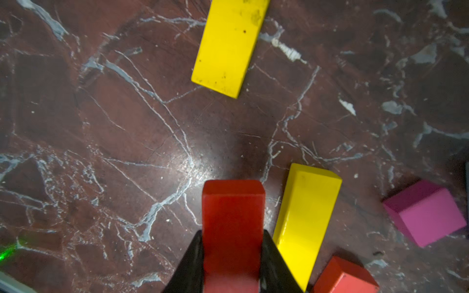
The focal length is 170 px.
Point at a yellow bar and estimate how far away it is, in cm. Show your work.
Position in the image: (235, 19)
Opposite edges: (203, 33), (253, 49)
Size in the image = sqrt((253 - 203)^2 + (49 - 33)^2) = 52 px
Real size ≈ 3.0 cm
Depth = focal length * real size / size in the image = 170 * 3.0 / 52 = 9.8 cm
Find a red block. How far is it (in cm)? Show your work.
Position in the image: (233, 199)
Opposite edges: (202, 236), (262, 236)
Size in the image = 262 - 202 = 60 px
Real size ≈ 2.8 cm
Depth = focal length * real size / size in the image = 170 * 2.8 / 60 = 7.9 cm
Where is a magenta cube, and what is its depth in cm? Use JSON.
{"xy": [422, 210], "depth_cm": 10.6}
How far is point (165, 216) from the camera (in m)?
0.140
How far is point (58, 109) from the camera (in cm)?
12.7
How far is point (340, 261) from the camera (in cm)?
13.0
